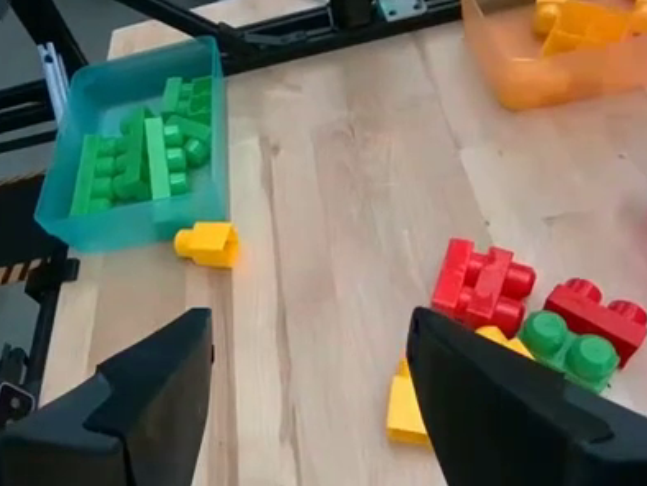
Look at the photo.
From the fingertips, how would one move along the gripper's axes to arrive at the green block at [577, 355]?
(A) right by 0.197m, then down by 0.143m, then forward by 0.209m
(B) left by 0.197m, then down by 0.143m, then forward by 0.209m
(C) left by 0.197m, then up by 0.143m, then forward by 0.209m
(D) right by 0.197m, then up by 0.143m, then forward by 0.209m
(A)

